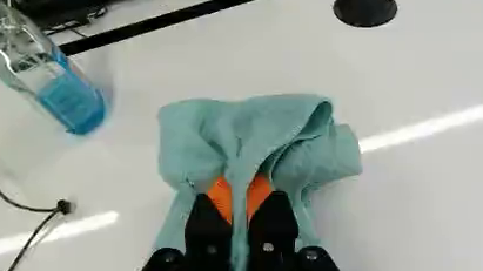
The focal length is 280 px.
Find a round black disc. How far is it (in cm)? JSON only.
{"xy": [363, 7], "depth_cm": 42.4}
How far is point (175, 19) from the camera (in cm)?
48.2
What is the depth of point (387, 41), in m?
0.385
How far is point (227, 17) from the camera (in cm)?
46.1
